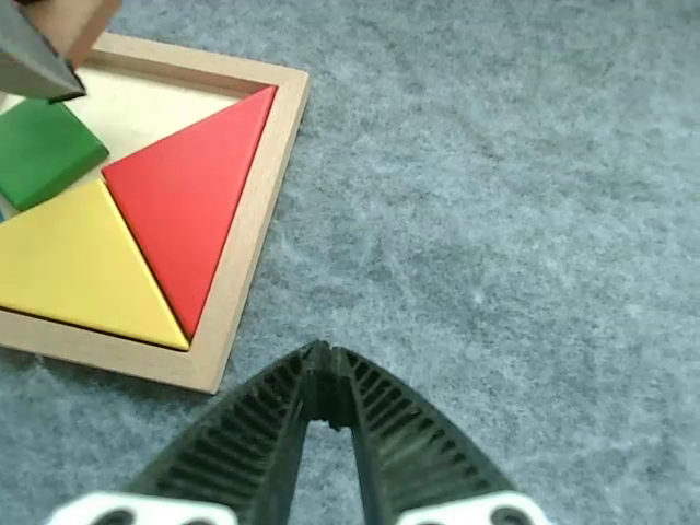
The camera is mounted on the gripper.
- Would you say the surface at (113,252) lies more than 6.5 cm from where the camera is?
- Yes.
